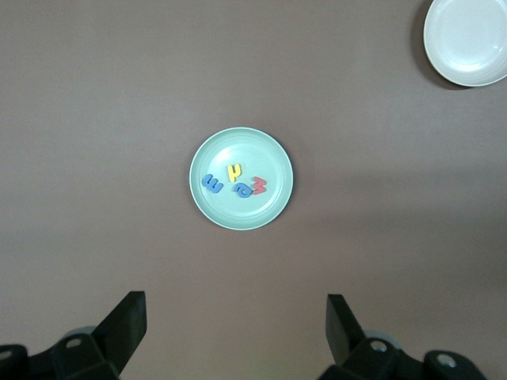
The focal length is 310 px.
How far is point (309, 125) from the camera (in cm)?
60.3
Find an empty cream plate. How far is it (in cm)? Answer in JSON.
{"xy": [467, 67], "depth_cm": 57.5}
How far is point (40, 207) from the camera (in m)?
0.632
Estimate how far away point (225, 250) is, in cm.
64.2
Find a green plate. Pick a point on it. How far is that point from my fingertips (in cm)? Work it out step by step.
Where the fingertips would meet: at (236, 309), depth ≈ 16.4 cm
Green plate: at (238, 214), depth ≈ 62.0 cm
Ahead = object depth − fingertip depth = 62.0 − 16.4 = 45.6 cm
Right of the fingertips ≈ -2.6 cm
Down from the fingertips ≈ -1.9 cm
Straight-line distance = √(ahead² + right² + down²) = √(45.6² + (-2.6)² + (-1.9)²) = 45.7 cm
